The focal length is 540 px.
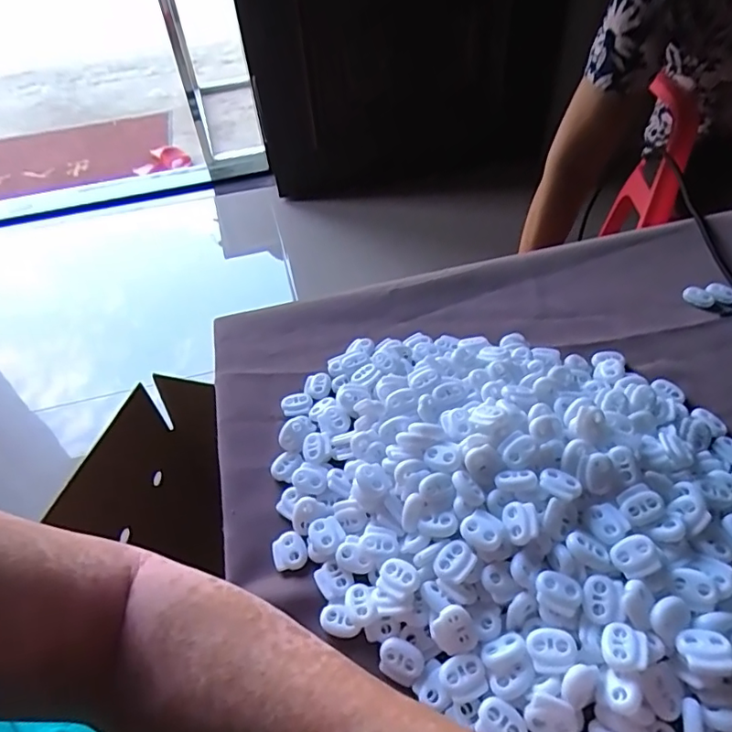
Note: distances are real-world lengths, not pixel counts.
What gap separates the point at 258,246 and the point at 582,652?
262.2cm

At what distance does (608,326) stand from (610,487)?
6.47 inches

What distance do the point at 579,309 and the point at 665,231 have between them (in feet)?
0.443

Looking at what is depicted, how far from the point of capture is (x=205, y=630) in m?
0.229

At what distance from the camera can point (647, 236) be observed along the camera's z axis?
0.478 m

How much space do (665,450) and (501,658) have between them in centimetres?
14.7

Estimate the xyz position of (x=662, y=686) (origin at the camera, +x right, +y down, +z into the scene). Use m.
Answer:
(0.132, 0.142, 0.238)

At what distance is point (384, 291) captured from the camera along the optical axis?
0.456m

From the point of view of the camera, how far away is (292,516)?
0.322 meters

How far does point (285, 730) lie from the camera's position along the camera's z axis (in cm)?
20.6

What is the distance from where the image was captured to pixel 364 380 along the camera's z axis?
0.380 m

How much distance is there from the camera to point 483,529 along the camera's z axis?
0.278 m

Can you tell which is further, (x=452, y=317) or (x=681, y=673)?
(x=452, y=317)

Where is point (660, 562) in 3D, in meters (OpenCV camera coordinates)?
(0.143, 0.095, 0.261)

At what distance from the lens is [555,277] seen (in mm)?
451

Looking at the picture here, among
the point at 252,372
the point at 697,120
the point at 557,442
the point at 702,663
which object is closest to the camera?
the point at 702,663

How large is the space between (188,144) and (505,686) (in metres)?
2.681

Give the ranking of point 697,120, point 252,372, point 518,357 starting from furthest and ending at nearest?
point 697,120 > point 252,372 > point 518,357

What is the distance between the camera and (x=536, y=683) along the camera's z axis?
0.805 feet

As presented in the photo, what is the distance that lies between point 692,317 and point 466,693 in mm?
320

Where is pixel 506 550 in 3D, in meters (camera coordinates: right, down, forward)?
(0.072, 0.095, 0.277)

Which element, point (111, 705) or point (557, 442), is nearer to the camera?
point (111, 705)

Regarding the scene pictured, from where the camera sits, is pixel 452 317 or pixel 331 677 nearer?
pixel 331 677
